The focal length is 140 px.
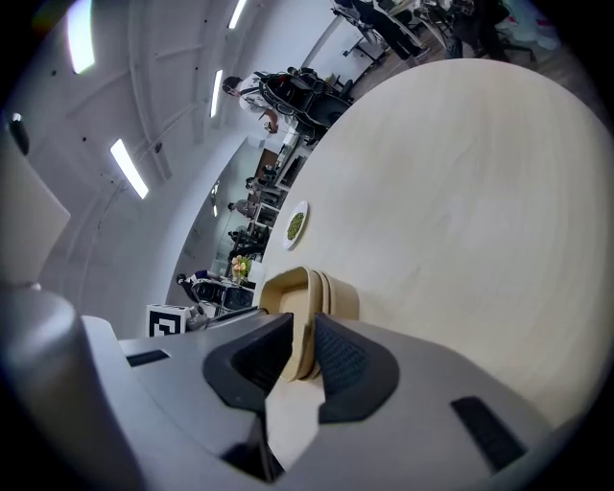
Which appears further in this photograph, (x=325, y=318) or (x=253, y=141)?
(x=253, y=141)

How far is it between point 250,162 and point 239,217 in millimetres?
2231

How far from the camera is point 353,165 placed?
10.23 inches

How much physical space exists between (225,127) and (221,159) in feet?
5.327

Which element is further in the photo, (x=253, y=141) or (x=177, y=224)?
(x=253, y=141)

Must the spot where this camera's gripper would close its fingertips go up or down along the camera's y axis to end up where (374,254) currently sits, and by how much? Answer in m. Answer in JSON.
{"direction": "up", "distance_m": 0.037}

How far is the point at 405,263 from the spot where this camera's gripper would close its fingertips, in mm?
106

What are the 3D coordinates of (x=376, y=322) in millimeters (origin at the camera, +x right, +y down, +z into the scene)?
(69, 82, 125)

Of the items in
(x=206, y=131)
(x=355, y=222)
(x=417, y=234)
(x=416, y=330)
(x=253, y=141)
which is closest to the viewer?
(x=416, y=330)

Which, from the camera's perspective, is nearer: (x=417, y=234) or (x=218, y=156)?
(x=417, y=234)

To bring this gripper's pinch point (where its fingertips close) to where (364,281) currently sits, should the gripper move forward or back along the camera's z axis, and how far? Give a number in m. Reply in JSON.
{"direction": "forward", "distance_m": 0.051}

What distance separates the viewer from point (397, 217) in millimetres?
144

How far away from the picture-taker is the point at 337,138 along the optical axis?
1.281 ft

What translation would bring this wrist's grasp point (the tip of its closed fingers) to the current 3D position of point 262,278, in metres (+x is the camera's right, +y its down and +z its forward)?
(-0.189, 0.113, 0.502)

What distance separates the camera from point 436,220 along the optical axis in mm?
104

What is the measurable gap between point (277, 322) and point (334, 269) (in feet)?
0.459

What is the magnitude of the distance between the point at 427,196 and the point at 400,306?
11.0 centimetres

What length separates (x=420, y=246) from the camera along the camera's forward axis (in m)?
0.112

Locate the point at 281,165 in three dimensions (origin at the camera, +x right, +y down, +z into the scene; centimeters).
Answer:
(-33.1, -97.9, 174.0)

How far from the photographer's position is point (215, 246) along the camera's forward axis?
4.064 meters

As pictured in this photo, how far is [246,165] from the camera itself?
4.844m

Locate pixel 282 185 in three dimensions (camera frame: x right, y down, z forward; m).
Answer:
(-0.354, -0.798, 1.995)

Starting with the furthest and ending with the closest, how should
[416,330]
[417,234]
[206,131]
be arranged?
[206,131], [417,234], [416,330]

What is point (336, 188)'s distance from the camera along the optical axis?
29.4 cm

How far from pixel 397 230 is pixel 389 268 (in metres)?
0.042

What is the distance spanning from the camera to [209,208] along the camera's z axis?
4081 mm

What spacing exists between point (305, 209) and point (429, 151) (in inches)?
12.04
